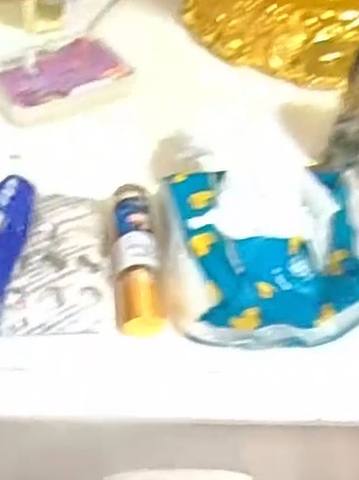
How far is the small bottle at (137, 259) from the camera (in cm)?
33.1
